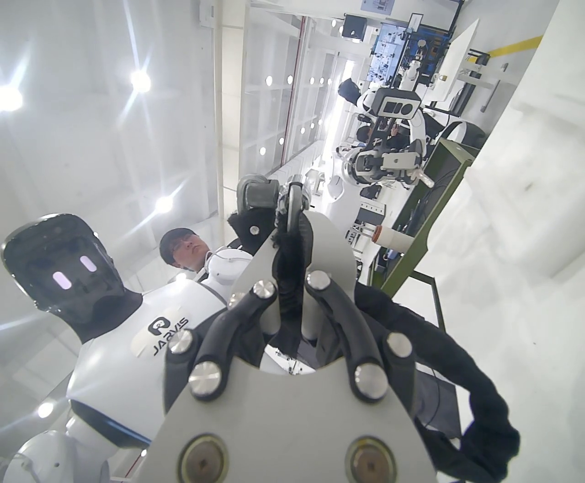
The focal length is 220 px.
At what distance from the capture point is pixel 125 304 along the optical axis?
16.14 inches

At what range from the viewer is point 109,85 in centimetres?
256.9

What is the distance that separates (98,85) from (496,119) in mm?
4262

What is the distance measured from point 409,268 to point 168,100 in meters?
4.02

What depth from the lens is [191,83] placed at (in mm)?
3447

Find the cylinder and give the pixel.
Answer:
[257,191]

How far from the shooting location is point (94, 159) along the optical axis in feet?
9.09

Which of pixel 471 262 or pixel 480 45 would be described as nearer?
pixel 471 262

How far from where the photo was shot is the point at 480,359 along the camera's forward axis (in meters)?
0.28

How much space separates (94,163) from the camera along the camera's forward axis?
2.79 metres

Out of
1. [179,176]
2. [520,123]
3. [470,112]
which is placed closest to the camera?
[520,123]

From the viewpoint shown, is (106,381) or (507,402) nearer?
(507,402)

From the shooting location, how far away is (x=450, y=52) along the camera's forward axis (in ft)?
6.59

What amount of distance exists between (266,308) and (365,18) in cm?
678.7

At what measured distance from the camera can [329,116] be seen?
6.07 m

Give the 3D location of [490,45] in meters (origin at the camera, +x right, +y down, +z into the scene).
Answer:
(2.332, -2.205, 2.288)

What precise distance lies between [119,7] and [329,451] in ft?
13.41

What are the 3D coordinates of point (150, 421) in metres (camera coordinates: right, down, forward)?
(-0.207, 0.276, 0.300)
